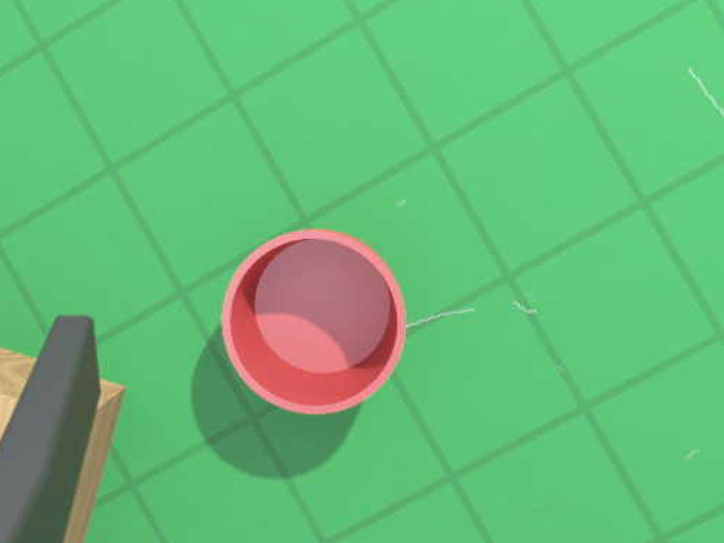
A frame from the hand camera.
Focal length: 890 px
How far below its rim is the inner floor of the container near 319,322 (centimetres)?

4

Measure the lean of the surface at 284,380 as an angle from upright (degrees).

3

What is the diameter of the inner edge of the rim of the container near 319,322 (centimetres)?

5

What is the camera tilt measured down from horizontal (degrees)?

85

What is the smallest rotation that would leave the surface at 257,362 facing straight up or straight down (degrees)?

88

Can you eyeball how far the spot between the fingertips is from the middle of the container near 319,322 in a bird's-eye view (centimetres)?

3

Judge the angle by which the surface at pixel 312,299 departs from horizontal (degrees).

0

